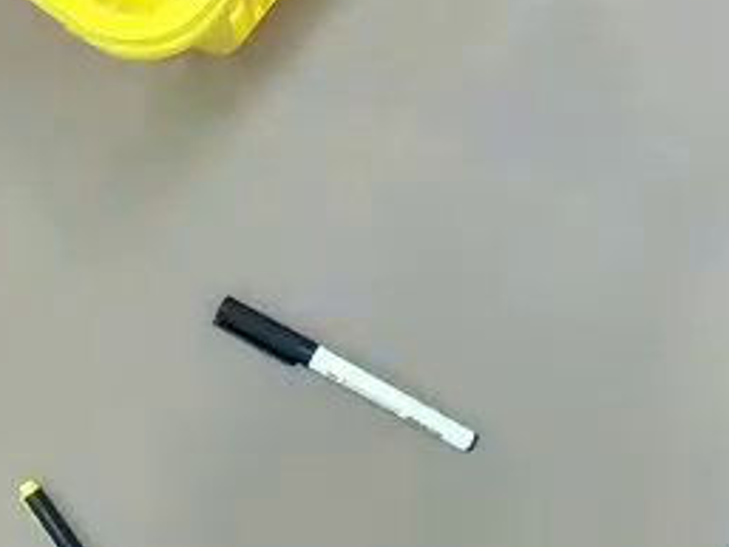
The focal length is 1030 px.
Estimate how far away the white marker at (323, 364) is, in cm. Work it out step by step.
True span ≈ 13.4 cm
Endpoints: (218, 309), (471, 443)
Apparent span = √((471 − 218)² + (443 − 309)²) = 286 px
Depth = focal length × true span / apparent span = 1030 × 13.4 / 286 = 48.3 cm
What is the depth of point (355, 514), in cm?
48.0
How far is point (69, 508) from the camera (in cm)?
49.7
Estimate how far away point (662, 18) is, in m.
0.453
